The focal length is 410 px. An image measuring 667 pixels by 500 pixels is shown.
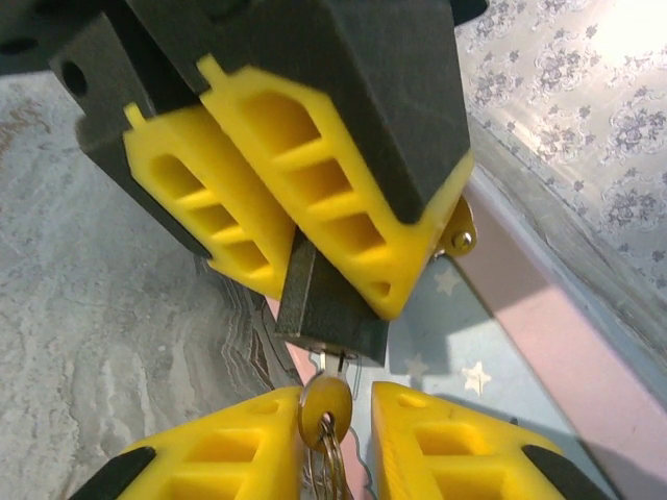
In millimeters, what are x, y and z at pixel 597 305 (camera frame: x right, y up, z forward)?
(222, -47, 341)

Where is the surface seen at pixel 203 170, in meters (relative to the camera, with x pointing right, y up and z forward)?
(-0.024, 0.015, 0.074)

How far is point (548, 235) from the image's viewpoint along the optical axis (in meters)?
0.393

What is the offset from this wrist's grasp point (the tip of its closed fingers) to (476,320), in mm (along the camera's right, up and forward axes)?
(34, 18, 8)

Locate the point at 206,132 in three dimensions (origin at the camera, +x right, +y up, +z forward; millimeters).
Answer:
(-22, 21, 71)

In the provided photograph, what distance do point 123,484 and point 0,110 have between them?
0.721ft

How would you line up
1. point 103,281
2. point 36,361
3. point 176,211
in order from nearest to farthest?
point 176,211 < point 36,361 < point 103,281

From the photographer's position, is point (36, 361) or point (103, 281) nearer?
point (36, 361)

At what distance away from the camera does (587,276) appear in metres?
0.371

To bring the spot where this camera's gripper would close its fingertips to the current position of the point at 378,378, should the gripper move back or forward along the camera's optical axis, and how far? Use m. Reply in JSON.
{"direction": "forward", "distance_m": 0.029}

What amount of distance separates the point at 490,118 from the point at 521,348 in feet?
1.756

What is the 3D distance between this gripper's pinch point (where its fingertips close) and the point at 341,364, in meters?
0.009

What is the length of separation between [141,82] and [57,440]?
0.382ft

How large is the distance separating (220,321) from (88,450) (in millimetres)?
65

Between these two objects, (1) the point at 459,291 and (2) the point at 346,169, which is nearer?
(2) the point at 346,169

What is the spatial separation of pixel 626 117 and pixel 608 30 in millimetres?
99

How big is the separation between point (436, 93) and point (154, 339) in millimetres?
138

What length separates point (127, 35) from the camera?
6.4cm

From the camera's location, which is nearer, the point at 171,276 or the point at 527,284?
the point at 527,284

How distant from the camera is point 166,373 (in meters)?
0.151

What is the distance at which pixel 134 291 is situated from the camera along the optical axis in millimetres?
167

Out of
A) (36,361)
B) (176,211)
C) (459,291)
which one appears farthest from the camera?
(36,361)

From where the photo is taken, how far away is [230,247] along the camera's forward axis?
3.63 inches

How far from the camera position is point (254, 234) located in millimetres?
85

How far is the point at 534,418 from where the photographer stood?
0.091 metres

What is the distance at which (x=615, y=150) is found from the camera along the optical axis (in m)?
0.465

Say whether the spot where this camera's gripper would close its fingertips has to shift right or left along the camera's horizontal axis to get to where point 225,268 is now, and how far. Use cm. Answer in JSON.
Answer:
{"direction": "left", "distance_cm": 2.8}
